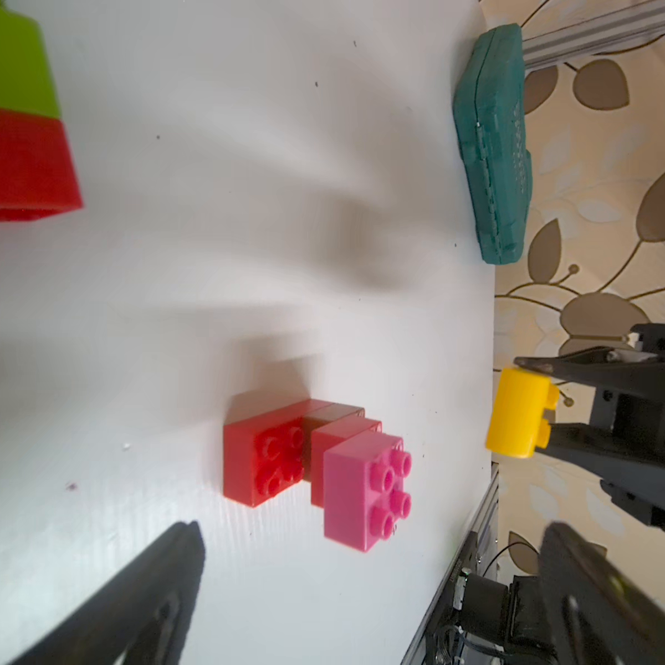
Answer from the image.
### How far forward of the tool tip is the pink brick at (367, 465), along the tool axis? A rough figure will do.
It's 4 centimetres.

